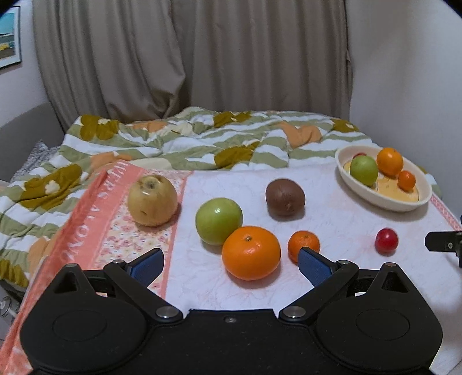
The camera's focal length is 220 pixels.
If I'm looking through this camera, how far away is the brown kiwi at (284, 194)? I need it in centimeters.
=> Maybe 26.6 cm.
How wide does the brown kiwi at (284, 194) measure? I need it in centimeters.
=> Somewhere near 5.2 cm.
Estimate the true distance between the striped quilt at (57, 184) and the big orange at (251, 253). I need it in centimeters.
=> Around 92.5 cm, point to point.
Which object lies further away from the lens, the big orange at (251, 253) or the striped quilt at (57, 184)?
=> The striped quilt is further.
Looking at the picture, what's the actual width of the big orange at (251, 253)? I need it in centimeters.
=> Best guess: 5.7 cm.
